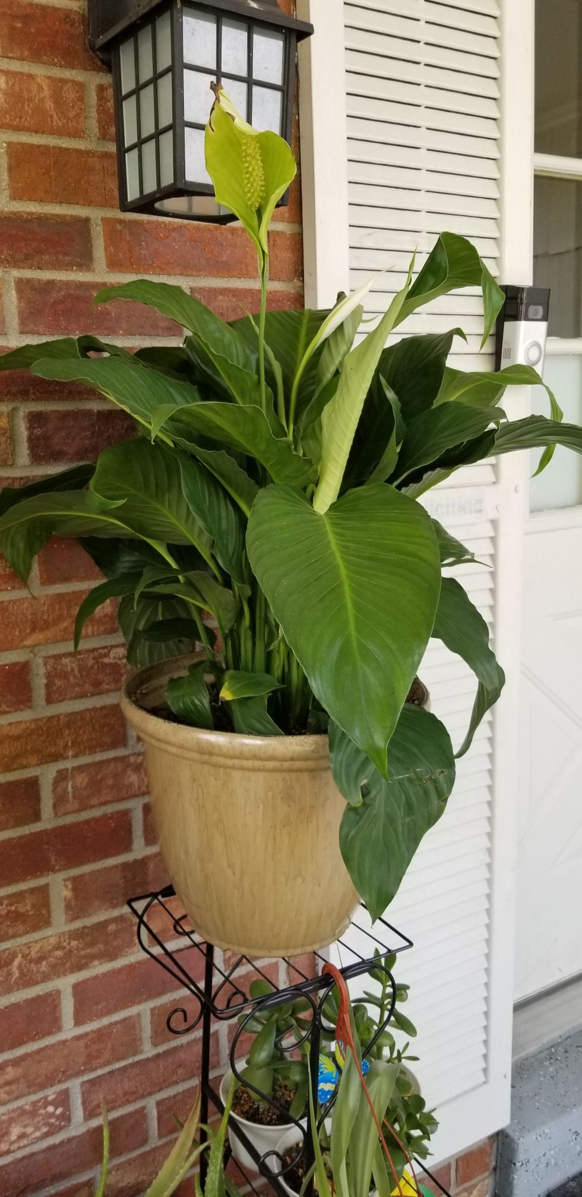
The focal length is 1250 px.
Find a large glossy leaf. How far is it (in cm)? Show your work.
Position in the image: (350, 597)
Edges: (300, 492), (383, 772)
Apparent span = √((383 − 300)² + (772 − 492)²) = 292 px
Physical span ≈ 28.0 cm
Distance = focal length × physical span ÷ apparent span = 1250 × 28.0 ÷ 292 = 119.9 cm
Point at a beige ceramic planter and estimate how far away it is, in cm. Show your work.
Position in the image: (246, 829)
Edges: (142, 670), (320, 946)
Apparent span = √((320 − 142)² + (946 − 670)²) = 328 px
Physical span ≈ 38.1 cm
Distance = focal length × physical span ÷ apparent span = 1250 × 38.1 ÷ 328 = 145.2 cm
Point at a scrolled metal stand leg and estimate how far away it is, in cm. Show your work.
Position in the image: (205, 1061)
Edges: (202, 1190), (209, 943)
Apparent span = √((209 − 202)² + (1190 − 943)²) = 247 px
Physical span ≈ 33.8 cm
Distance = focal length × physical span ÷ apparent span = 1250 × 33.8 ÷ 247 = 171.1 cm
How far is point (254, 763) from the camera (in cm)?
138.7
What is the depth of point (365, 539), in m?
1.241
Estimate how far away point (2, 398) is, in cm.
167.9
